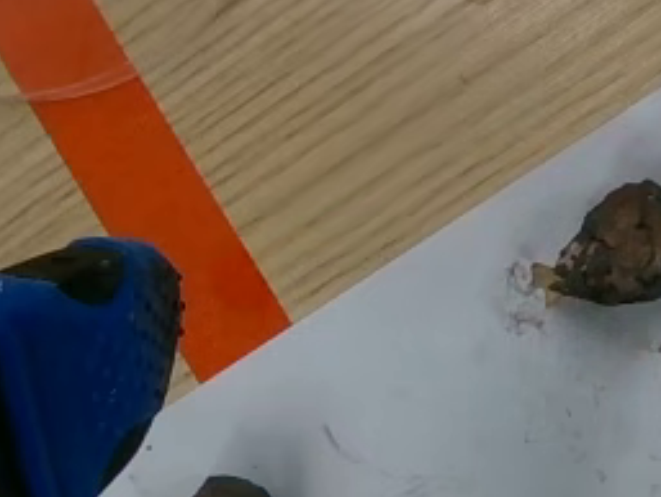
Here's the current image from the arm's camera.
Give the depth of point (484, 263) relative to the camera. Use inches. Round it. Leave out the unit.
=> 7
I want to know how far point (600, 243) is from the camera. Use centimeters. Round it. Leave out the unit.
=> 15
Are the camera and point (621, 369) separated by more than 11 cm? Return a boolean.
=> True
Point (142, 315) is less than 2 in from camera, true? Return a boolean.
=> False
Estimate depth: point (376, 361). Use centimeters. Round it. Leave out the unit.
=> 18
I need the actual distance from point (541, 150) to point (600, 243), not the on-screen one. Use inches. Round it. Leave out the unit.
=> 1
